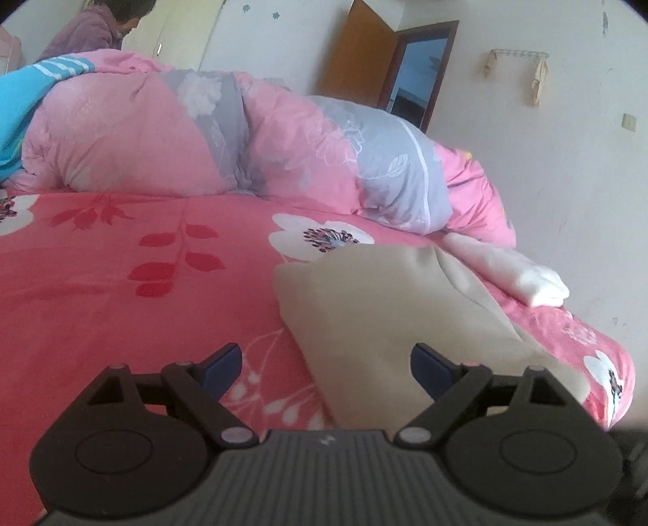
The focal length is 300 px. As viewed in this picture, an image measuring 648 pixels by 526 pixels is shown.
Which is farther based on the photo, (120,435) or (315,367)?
(315,367)

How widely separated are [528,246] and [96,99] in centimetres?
176.1

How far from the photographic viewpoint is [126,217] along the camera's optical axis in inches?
14.32

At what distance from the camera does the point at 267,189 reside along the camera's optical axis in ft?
1.965

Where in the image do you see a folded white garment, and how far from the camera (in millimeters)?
(526, 275), 540 millimeters

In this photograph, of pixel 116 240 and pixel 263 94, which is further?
pixel 263 94

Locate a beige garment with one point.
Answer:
(364,316)

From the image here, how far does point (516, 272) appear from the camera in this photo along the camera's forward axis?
0.552 meters

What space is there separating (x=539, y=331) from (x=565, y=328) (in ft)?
0.455

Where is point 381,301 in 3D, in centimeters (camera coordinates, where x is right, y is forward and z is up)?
(4.4, 23.6, -2.0)

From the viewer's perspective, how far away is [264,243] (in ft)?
1.397

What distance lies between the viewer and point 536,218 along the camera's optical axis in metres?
1.275

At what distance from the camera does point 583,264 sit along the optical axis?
1.049 meters

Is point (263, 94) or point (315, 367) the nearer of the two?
point (315, 367)

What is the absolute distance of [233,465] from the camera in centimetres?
4.9

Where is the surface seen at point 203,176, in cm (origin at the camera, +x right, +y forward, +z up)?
(-22.3, 49.5, 18.3)

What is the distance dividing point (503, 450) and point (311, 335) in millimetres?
183

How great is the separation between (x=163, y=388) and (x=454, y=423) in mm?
87

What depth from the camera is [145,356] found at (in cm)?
17.4

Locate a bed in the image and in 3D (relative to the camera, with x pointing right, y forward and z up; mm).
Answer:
[101,304], at (-187, 199, -23)
